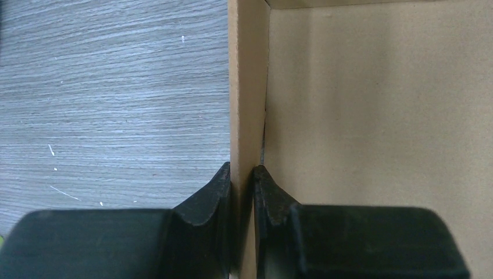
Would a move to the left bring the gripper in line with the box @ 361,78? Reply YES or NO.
NO.
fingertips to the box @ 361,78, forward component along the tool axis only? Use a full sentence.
To be level with the box @ 361,78, the gripper must still advance 0.034 meters.
